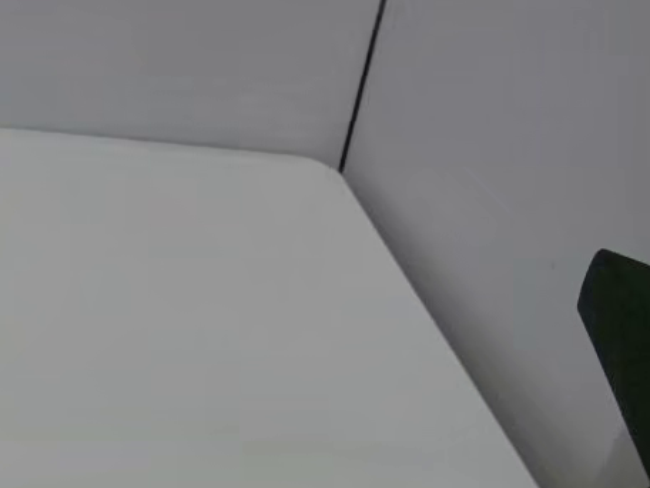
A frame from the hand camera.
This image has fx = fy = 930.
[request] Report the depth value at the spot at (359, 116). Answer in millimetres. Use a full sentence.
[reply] Seen from the camera, the spot at (359, 116) lies at a depth of 754 millimeters.
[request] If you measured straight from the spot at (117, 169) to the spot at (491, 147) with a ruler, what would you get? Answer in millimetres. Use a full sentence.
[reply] The estimated distance from the spot at (491, 147) to the spot at (117, 169) is 261 millimeters.
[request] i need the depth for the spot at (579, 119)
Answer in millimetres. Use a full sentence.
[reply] The distance between the camera and the spot at (579, 119) comes out to 494 millimeters.
